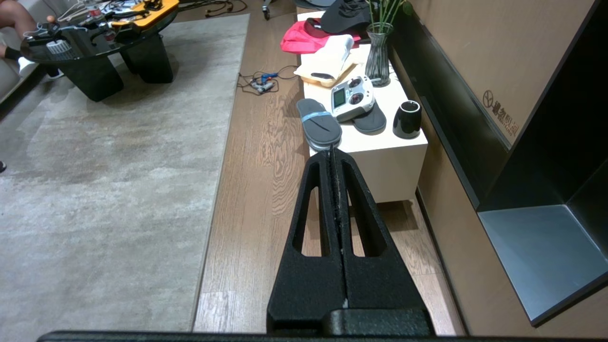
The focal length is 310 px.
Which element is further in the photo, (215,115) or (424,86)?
(215,115)

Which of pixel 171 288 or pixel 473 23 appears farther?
pixel 171 288

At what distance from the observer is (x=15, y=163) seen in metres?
1.733

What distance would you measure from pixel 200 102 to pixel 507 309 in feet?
6.044

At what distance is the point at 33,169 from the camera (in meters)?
1.686

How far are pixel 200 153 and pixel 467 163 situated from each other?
50.00 inches

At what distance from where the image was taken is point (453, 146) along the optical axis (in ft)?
3.125

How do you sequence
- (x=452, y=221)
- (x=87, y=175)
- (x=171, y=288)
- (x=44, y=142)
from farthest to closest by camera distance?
(x=44, y=142)
(x=87, y=175)
(x=171, y=288)
(x=452, y=221)

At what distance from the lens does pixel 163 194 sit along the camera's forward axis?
146.3cm

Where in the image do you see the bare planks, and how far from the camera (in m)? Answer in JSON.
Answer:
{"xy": [257, 199], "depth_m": 1.398}

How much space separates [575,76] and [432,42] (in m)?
0.530

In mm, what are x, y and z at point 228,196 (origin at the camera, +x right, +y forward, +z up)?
(-346, 1424, -132)

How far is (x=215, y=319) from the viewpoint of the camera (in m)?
1.061

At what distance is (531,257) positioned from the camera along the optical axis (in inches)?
28.15

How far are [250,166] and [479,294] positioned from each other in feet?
3.590

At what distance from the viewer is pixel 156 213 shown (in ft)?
4.580

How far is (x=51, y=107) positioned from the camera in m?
2.102

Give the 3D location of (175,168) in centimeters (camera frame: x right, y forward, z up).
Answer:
(-65.5, 157.5, -0.2)
